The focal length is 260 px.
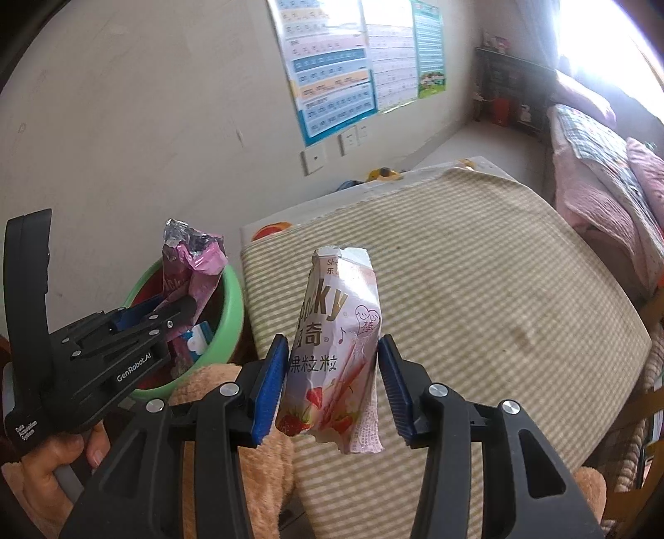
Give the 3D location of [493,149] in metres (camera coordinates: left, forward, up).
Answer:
(-1.119, 1.347, 0.911)

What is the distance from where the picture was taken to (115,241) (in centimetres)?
41.6

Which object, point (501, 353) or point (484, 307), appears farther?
point (484, 307)

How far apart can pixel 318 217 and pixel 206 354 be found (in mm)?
260

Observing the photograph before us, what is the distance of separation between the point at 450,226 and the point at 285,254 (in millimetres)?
244

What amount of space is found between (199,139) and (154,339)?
0.546 m

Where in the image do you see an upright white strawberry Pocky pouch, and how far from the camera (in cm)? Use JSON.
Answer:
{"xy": [340, 340], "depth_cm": 10.4}

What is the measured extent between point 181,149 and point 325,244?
1.371ft

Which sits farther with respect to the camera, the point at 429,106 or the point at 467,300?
the point at 429,106

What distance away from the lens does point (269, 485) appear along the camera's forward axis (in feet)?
0.501

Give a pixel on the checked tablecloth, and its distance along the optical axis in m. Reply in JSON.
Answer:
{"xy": [477, 290], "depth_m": 0.271}

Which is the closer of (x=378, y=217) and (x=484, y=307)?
(x=484, y=307)

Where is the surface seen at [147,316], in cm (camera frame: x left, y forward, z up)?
(12.2, 13.6, -2.4)

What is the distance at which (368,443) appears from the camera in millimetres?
108

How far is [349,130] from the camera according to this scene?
0.803 metres

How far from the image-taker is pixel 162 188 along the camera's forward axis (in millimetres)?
458

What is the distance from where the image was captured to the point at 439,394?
7.3 cm

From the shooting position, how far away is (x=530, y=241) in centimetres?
29.8

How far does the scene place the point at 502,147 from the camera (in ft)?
4.466
